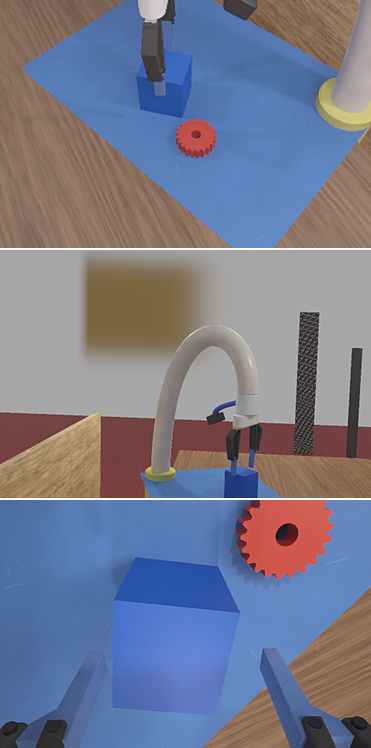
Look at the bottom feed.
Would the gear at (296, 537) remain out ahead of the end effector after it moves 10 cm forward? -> No.
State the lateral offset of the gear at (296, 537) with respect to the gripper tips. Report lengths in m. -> 0.070 to the right
